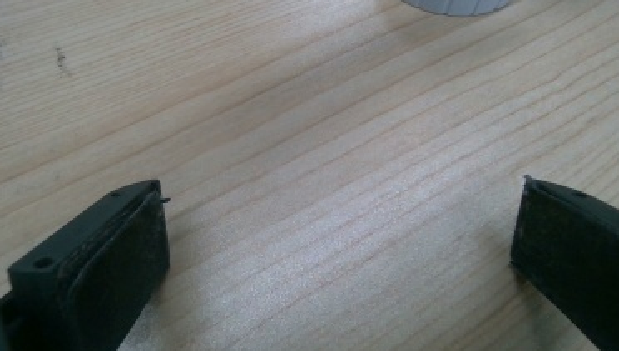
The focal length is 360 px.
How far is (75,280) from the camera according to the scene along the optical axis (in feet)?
0.178

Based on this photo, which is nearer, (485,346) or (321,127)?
(485,346)

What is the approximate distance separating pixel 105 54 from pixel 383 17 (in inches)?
4.06

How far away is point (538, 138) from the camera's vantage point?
0.371 feet

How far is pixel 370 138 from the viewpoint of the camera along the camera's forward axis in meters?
0.113

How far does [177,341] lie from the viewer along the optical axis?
0.284ft

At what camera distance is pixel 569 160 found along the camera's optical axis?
0.360 feet

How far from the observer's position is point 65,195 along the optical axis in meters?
0.103

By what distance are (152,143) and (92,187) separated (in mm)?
21

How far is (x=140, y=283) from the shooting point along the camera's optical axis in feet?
0.239

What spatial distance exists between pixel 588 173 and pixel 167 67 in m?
0.138

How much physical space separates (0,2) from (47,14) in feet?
0.071

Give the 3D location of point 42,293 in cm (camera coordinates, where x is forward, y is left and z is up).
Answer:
(5.1, 3.9, -1.7)

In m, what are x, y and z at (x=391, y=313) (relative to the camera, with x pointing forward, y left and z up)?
(0.090, -0.020, -0.034)

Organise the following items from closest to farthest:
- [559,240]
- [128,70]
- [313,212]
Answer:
[559,240], [313,212], [128,70]

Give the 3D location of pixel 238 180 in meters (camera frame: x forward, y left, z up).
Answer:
(0.106, 0.021, -0.001)

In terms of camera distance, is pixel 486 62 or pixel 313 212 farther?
pixel 486 62

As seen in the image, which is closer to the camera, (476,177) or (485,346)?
(485,346)

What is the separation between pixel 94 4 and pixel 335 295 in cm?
14.2

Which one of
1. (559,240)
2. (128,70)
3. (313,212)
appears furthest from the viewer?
(128,70)

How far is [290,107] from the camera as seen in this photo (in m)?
0.118

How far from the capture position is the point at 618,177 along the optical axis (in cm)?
10.7

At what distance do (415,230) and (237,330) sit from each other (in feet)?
0.174
